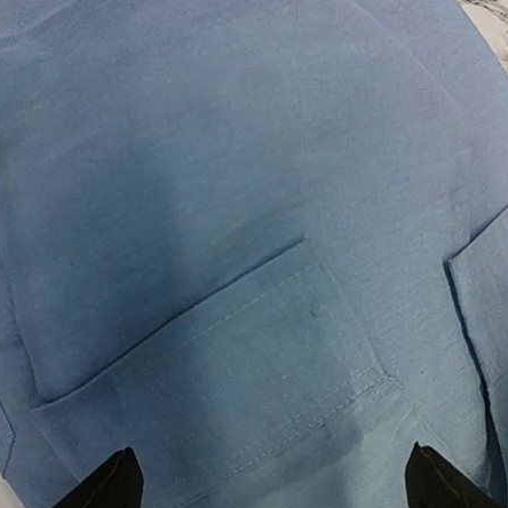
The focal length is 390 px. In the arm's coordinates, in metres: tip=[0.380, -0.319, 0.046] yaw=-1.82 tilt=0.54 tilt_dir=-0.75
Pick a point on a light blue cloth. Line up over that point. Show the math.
Light blue cloth: at (256, 239)
Spot straight below the gripper: (245, 428)
Offset right in the picture ≈ 0.005 m
Offset up in the picture ≈ 0.066 m
Picture right, in the arm's axes = (cos(yaw), sin(yaw)) = (cos(-1.82), sin(-1.82)) = (-0.247, -0.969)
Picture up, in the arm's axes = (-sin(yaw), cos(yaw)) = (0.969, -0.247)
Move = offset right × picture right + offset up × picture up = 0.005 × (-0.247, -0.969) + 0.066 × (0.969, -0.247) = (0.063, -0.021) m
New position = tip + move = (0.380, -0.319) + (0.063, -0.021) = (0.443, -0.340) m
Length of the move = √(0.063² + (-0.021)²) = 0.066 m
Lined up before the move (within 0.02 m)? 0.066 ≥ 0.02, so no
